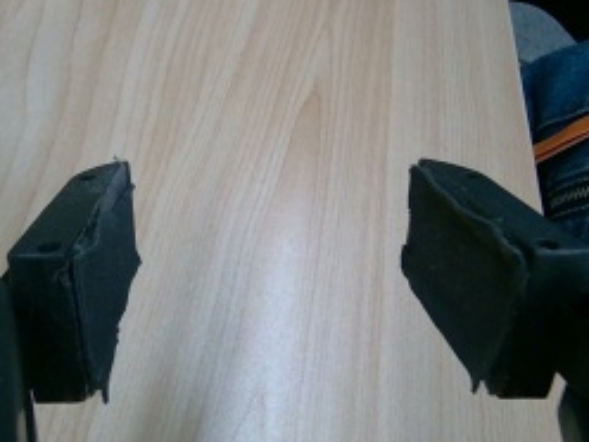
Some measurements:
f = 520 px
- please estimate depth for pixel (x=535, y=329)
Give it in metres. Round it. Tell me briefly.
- Pixel (x=535, y=329) sits 0.08 m from the camera.
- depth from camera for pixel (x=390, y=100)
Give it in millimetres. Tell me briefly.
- The estimated depth of pixel (x=390, y=100) from the camera is 263 mm.
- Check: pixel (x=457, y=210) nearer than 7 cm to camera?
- Nope.
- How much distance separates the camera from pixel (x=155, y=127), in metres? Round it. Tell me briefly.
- The camera is separated from pixel (x=155, y=127) by 0.20 m.
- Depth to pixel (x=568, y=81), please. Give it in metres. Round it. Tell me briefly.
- Looking through the camera, pixel (x=568, y=81) is about 0.31 m away.
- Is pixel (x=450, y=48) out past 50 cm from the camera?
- Nope.
